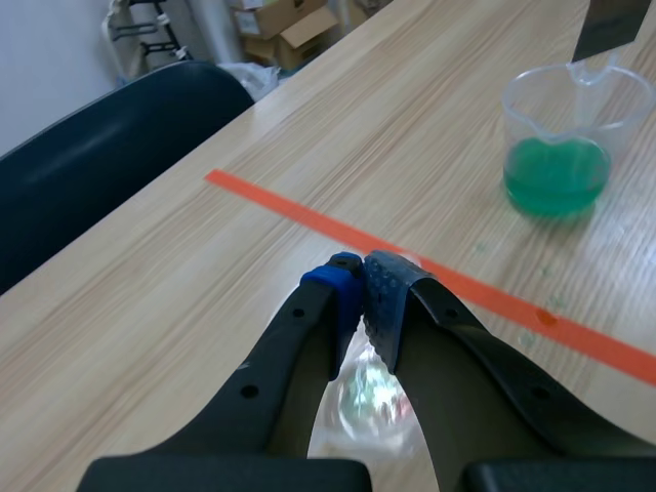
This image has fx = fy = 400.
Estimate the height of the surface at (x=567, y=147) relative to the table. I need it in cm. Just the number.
6.9
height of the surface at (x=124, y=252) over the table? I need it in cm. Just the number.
0.0
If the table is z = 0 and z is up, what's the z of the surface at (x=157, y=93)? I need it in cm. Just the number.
5.6
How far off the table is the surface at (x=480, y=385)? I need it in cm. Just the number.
17.9
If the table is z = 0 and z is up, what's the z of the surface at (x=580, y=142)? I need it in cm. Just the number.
7.3
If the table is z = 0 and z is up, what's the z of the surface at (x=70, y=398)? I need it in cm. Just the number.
0.0
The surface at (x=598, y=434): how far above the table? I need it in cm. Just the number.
18.7
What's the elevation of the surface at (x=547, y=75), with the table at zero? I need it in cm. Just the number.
8.1
